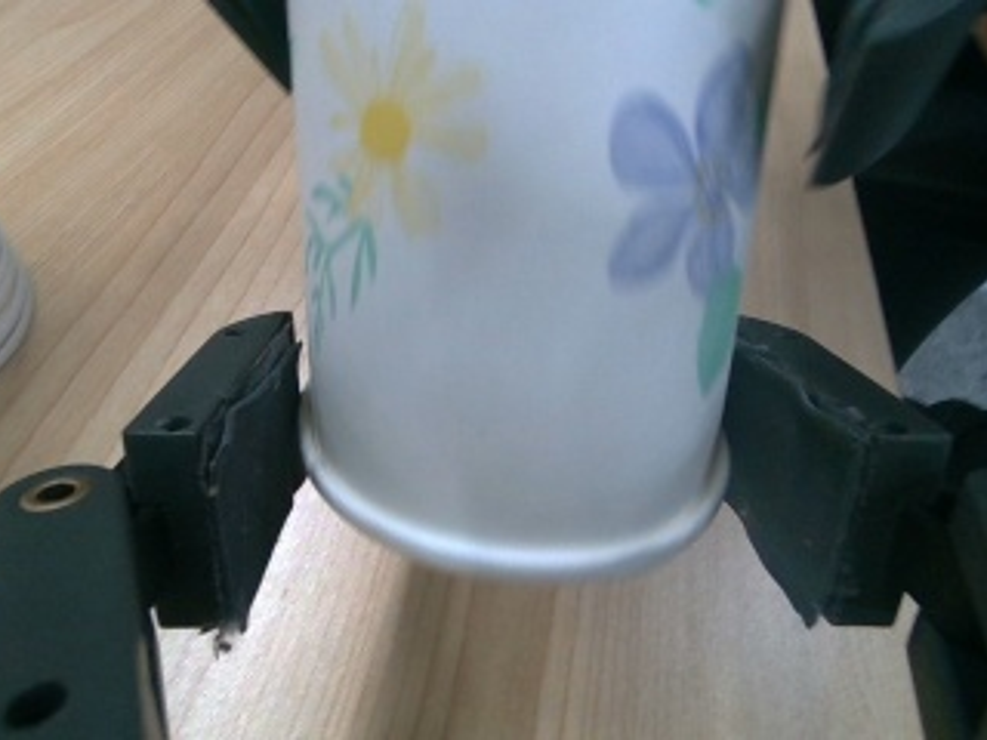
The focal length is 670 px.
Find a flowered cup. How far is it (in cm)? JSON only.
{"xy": [532, 131], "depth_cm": 6.2}
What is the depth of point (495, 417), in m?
0.073
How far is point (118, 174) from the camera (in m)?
0.227
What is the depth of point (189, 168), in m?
0.232
